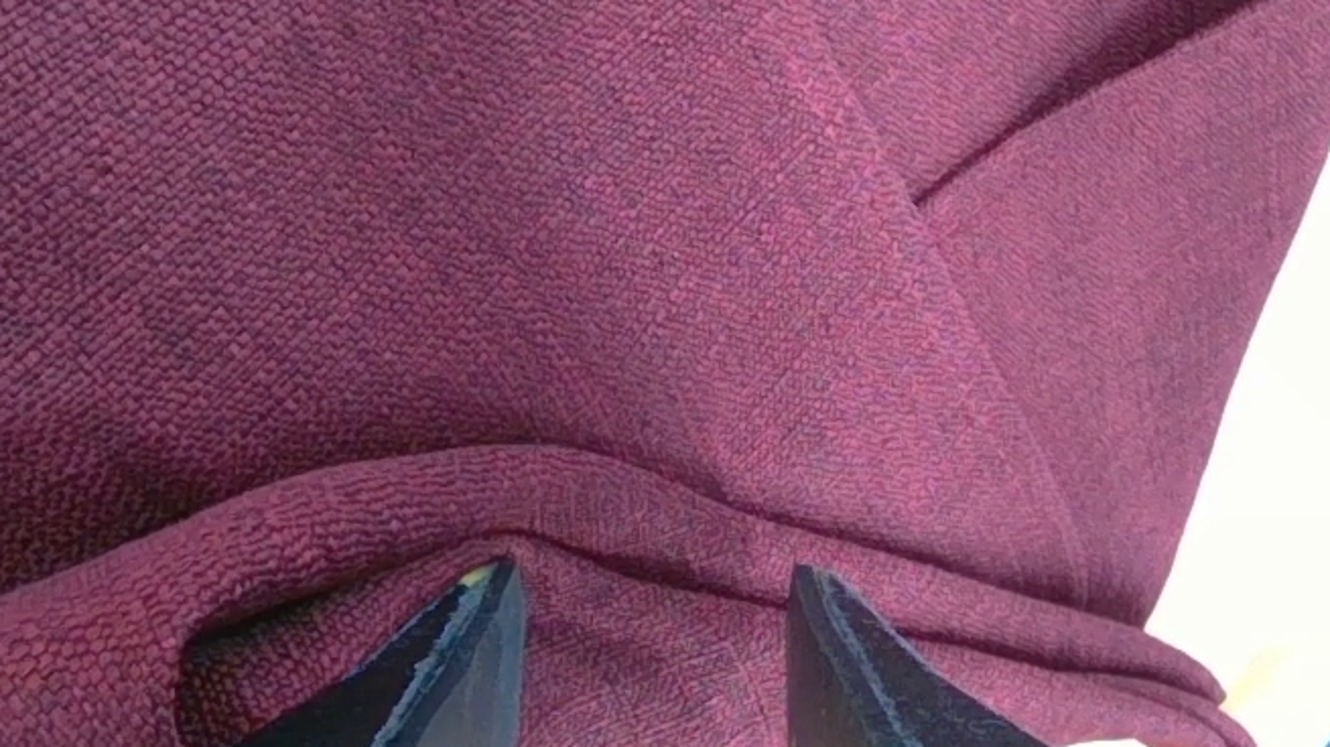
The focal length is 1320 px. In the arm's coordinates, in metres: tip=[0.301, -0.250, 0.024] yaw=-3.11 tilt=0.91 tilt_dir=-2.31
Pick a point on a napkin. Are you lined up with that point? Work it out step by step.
Napkin: at (494, 149)
Going straight down, the gripper lands at: (576, 568)
Offset right in the image ≈ -0.006 m
Offset up in the image ≈ 0.049 m
Image right, in the arm's axes = (cos(yaw), sin(yaw)) = (cos(-3.11), sin(-3.11)) = (-1.000, -0.032)
Image up, in the arm's axes = (-sin(yaw), cos(yaw)) = (0.032, -1.000)
Move = offset right × image right + offset up × image up = -0.006 × (-1.000, -0.032) + 0.049 × (0.032, -1.000) = (0.008, -0.049) m
New position = tip + move = (0.301, -0.250) + (0.008, -0.049) = (0.309, -0.299) m
Distance to move = √(0.008² + (-0.049)²) = 0.050 m
Lined up (within 0.02 m)? 0.050 ≥ 0.02, so no
